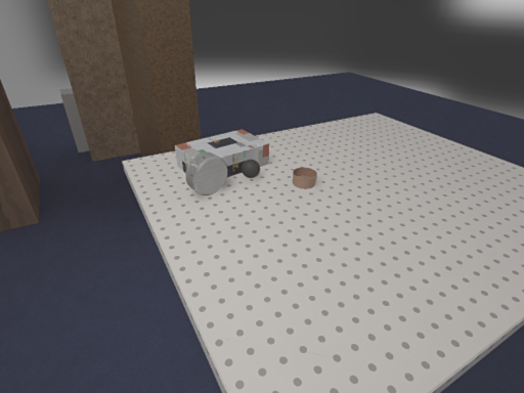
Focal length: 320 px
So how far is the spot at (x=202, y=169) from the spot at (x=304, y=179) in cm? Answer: roughly 22 centimetres
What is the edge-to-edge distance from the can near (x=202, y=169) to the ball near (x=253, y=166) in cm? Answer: roughly 5 centimetres
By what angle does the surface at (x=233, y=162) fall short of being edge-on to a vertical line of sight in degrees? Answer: roughly 0°
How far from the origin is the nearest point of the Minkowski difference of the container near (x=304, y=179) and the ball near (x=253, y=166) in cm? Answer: roughly 7 centimetres
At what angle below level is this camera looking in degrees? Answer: roughly 32°
